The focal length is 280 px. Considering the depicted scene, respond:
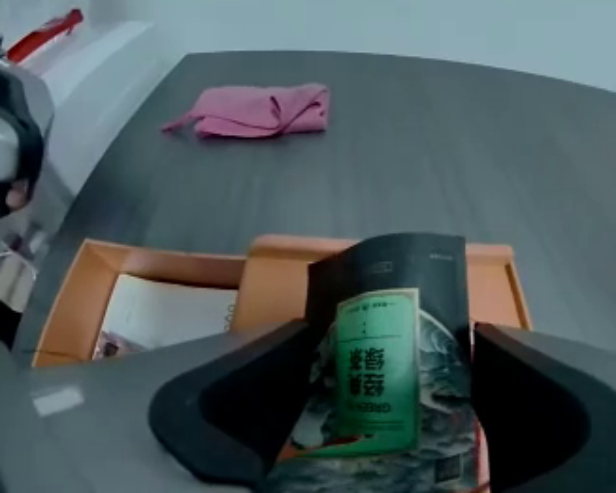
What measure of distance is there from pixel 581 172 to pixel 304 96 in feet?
1.177

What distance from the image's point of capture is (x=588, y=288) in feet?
0.558

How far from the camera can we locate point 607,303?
0.159 meters

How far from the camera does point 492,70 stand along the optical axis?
1.243 ft

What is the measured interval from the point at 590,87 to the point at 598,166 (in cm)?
34.5

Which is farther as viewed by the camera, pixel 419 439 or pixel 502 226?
pixel 502 226

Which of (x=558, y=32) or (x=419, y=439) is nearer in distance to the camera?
(x=419, y=439)

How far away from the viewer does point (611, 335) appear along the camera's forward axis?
5.77 inches

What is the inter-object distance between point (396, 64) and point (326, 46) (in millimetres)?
132

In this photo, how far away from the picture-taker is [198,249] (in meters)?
0.243

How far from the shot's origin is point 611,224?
19.3 centimetres

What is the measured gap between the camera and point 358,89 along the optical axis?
354 mm

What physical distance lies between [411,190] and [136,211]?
0.265 m

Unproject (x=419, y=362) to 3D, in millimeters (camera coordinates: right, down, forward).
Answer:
(29, 33, 73)

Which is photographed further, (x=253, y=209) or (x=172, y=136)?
(x=172, y=136)

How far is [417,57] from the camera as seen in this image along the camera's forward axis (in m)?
0.409

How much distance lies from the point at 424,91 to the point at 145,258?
1.274 ft

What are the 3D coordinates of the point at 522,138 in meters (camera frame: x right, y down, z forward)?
(0.269, -0.133, 0.275)

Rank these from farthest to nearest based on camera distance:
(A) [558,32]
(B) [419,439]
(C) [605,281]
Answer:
(A) [558,32], (C) [605,281], (B) [419,439]

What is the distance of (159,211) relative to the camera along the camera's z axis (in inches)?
10.63

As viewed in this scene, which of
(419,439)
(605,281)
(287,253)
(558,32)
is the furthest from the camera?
(558,32)

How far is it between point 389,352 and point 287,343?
0.093 ft

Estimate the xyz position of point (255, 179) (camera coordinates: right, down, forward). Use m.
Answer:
(-0.052, -0.063, 0.278)
